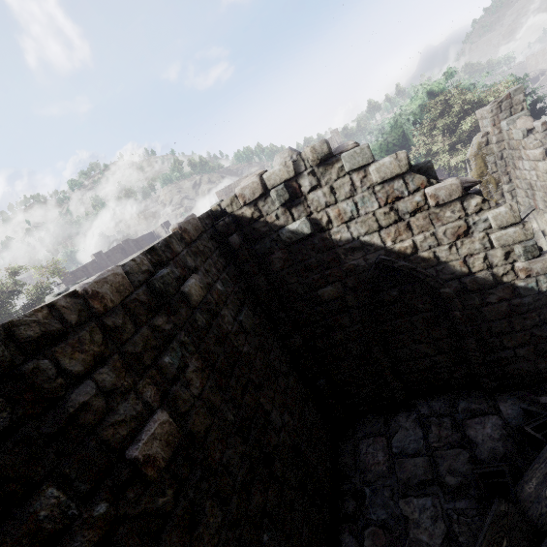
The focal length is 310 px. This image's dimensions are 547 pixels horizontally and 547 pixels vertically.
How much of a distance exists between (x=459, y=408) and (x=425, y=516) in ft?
8.81

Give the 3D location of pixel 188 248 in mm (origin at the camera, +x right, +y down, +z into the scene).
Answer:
(-1493, -431, 5306)

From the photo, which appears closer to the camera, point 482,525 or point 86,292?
point 86,292

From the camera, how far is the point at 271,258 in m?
7.27

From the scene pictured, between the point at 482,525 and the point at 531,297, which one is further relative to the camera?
the point at 531,297

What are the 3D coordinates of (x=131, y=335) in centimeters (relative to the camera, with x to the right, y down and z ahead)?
(-162, 70, 340)

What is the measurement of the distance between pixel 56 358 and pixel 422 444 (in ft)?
25.4

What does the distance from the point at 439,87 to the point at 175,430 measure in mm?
49733

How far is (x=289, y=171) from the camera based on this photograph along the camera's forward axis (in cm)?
648

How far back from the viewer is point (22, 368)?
2.31m

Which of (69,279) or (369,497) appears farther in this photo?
(69,279)

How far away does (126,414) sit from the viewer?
297cm

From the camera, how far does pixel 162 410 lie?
3.30 meters

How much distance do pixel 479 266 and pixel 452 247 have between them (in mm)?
707

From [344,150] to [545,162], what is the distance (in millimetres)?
9822

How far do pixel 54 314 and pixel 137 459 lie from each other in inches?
61.6

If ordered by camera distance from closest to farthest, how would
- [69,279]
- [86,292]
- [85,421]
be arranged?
[85,421] < [86,292] < [69,279]

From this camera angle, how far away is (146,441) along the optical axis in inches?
117

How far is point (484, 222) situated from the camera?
248 inches

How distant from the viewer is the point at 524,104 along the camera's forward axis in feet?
43.3

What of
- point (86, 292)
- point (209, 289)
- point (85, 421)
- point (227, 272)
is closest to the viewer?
point (85, 421)

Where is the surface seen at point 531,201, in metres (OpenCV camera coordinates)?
(10.50, -2.91, 13.30)

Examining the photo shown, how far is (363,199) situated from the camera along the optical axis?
21.3 feet
